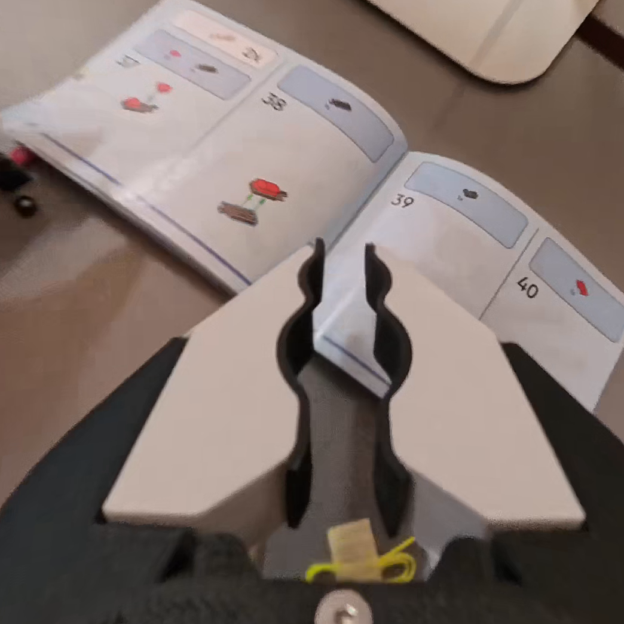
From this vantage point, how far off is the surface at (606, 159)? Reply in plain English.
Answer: 8.8 inches, roughly.
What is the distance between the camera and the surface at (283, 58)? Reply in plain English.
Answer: Somewhere near 8.2 inches.
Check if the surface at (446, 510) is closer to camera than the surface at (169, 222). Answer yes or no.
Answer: Yes
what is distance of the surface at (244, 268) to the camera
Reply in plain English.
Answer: That's 7.2 inches.
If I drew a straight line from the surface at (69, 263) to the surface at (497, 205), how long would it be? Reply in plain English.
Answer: About 6.9 inches, straight-line.
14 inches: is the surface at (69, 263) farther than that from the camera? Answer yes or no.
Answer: No
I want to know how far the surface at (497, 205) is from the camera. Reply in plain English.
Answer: Somewhere near 7.6 inches.
